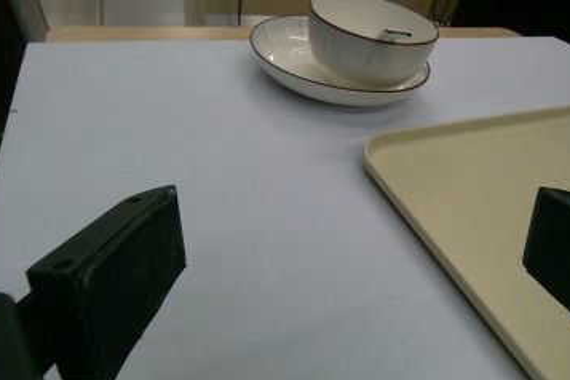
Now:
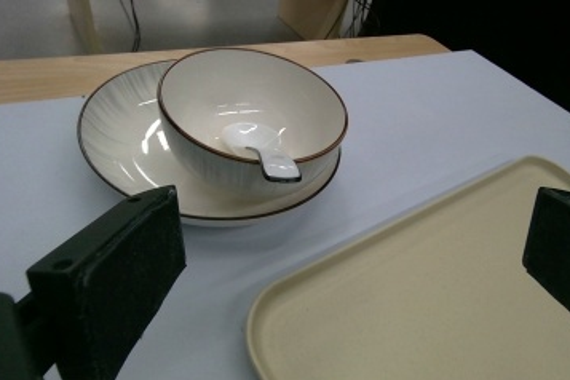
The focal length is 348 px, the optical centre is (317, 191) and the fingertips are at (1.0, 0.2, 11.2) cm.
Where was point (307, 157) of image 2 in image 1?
[410, 43]
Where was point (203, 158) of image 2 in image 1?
[340, 42]
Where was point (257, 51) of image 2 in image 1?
out of view
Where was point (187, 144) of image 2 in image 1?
[331, 32]
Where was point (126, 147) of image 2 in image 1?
[281, 53]
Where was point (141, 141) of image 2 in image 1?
[289, 53]
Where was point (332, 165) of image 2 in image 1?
[423, 76]
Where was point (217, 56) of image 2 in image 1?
out of view
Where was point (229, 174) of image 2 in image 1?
[356, 53]
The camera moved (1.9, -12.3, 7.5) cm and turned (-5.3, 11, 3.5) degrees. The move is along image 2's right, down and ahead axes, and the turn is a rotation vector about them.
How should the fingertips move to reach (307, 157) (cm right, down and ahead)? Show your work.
In image 1: (410, 43)
Lens distortion: small
With the camera's turn undone = (410, 43) rotated by (5.3, -11, -3.5) degrees = (333, 5)
Shift in y = 5 - 157 = -152 px
Pixels from centre = 5 - 191 = -186 px
Depth = (focal length * move down - pixels from centre * move ahead) / shift = (348 * (-12.3) - (-186) * 7.5) / (-152) = (-4280.4 - (-1395)) / (-152) = -2885.4 / (-152) = 19.0 cm
Right of the camera = (x - centre x) * depth / focal length = (307 - 317) * 19.0 / 348 = -0.5 cm
Down from the camera = (y - centre y) * depth / focal length = (157 - 191) * 19.0 / 348 = -1.9 cm
Offset = (right, down, depth) - fingertips = (-0.5, -1.9, 19.0) - (1.0, 0.2, 11.2) = (-1.5, -2.1, 7.8) cm
If I closed now, would that point be between the fingertips? no
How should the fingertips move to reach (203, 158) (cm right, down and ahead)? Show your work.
In image 1: (340, 42)
Lens distortion: small
With the camera's turn undone = (340, 42) rotated by (5.3, -11, -3.5) degrees = (262, 2)
Shift in y = 2 - 158 = -156 px
Pixels from centre = 2 - 191 = -189 px
Depth = (focal length * move down - pixels from centre * move ahead) / shift = (348 * (-12.3) - (-189) * 7.5) / (-156) = (-4280.4 - (-1417.5)) / (-156) = -2862.9 / (-156) = 18.4 cm
Right of the camera = (x - centre x) * depth / focal length = (203 - 317) * 18.4 / 348 = -6.0 cm
Down from the camera = (y - centre y) * depth / focal length = (158 - 191) * 18.4 / 348 = -1.7 cm
Offset = (right, down, depth) - fingertips = (-6.0, -1.7, 18.4) - (1.0, 0.2, 11.2) = (-7.0, -1.9, 7.2) cm
If I closed now, would that point be between the fingertips? no
